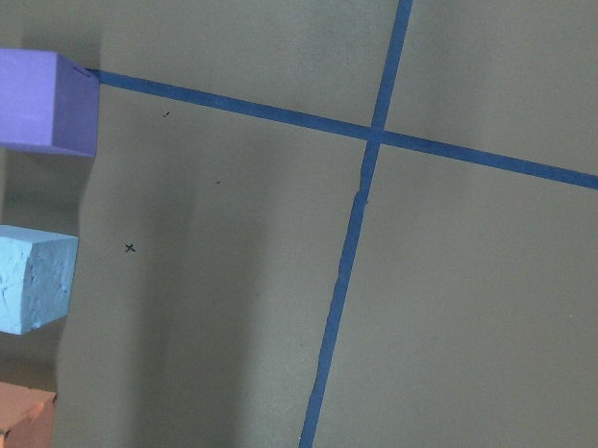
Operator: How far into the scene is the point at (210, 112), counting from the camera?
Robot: about 336 mm
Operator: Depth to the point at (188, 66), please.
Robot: about 335 mm
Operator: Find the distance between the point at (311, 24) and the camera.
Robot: about 333 mm
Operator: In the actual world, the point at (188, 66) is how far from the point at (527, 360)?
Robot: about 342 mm
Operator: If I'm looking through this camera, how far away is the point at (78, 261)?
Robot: about 342 mm
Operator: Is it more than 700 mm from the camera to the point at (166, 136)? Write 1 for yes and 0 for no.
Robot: 0
